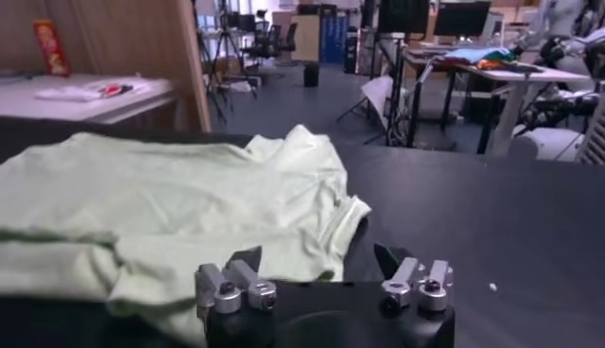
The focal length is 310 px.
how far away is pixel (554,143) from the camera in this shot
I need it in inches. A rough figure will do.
approx. 87 inches
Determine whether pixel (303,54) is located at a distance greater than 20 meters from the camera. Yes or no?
no
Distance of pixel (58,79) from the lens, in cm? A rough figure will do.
approx. 119 centimeters
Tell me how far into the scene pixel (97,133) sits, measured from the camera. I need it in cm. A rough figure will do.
approx. 63 centimeters
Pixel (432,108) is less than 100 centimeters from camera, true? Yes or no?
no
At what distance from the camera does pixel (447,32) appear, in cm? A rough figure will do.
approx. 336 centimeters
